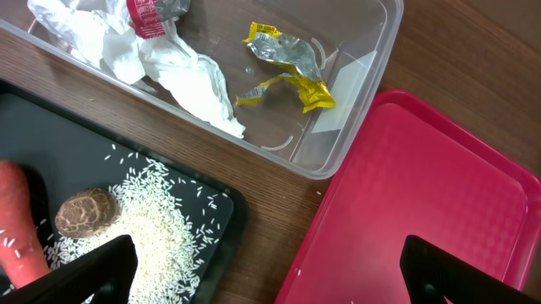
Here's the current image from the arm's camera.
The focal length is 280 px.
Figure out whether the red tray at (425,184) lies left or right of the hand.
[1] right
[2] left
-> [1] right
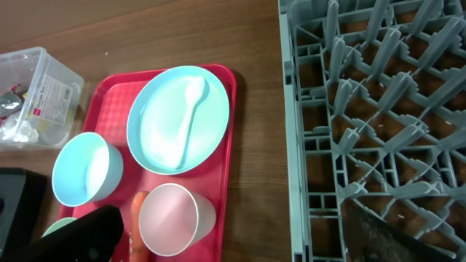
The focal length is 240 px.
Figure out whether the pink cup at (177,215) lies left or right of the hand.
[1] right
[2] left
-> [2] left
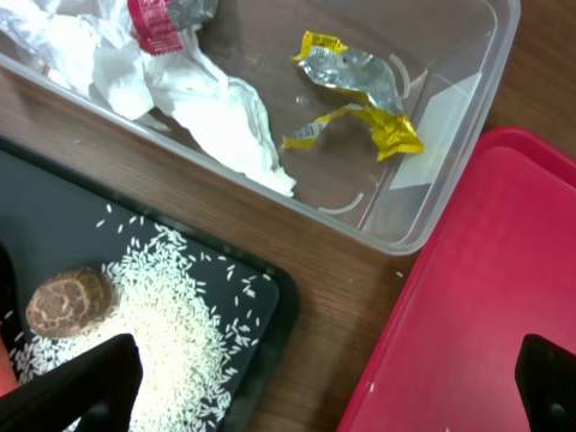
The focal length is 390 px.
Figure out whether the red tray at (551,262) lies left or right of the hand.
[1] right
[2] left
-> [1] right
